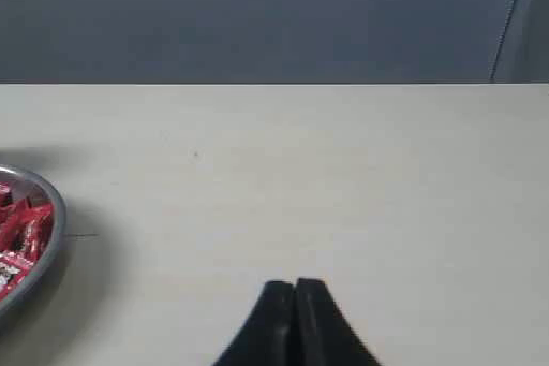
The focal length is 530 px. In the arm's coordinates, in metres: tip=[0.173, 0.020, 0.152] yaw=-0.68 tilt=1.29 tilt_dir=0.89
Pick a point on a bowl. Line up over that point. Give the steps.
Bowl: pixel (50, 245)
Spot straight below the gripper: below the image
Gap right in the image ~ -0.163 m
Gap up in the image ~ 0.183 m
Image right, in the arm's axes = (cos(yaw), sin(yaw)) = (cos(-0.68), sin(-0.68)) = (0.778, -0.629)
Image up, in the arm's axes = (-sin(yaw), cos(yaw)) = (0.629, 0.778)
Move = gap right * image right + gap up * image up = -0.163 * (0.778, -0.629) + 0.183 * (0.629, 0.778) = (-0.012, 0.245) m
Target = tip + move = (0.173, 0.020) + (-0.012, 0.245) = (0.161, 0.265) m
Length of the move = sqrt((-0.012)**2 + 0.245**2) = 0.245 m
Already lined up (within 0.02 m)? 0.245 >= 0.02, so no
